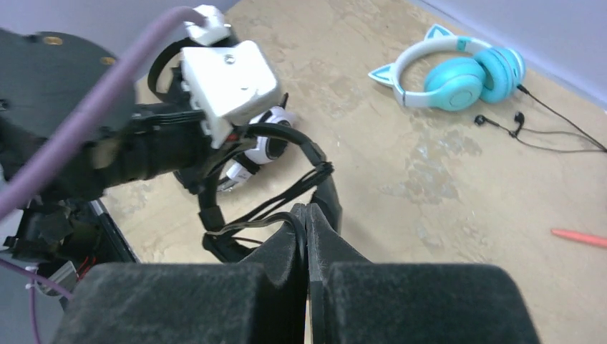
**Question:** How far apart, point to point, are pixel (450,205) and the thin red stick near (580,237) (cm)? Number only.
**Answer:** 17.0

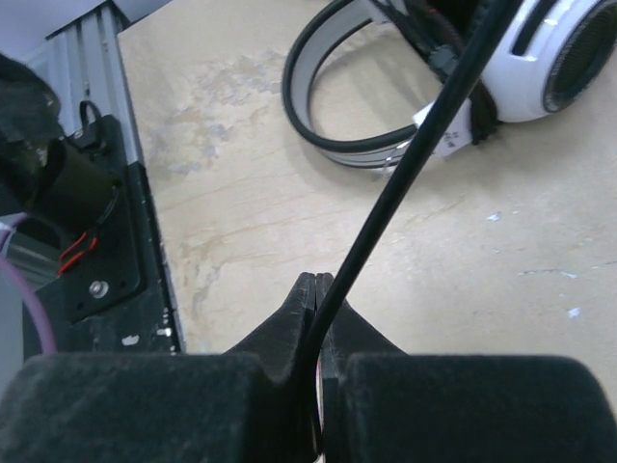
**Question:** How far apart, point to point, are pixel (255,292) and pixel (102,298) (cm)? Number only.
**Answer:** 12.5

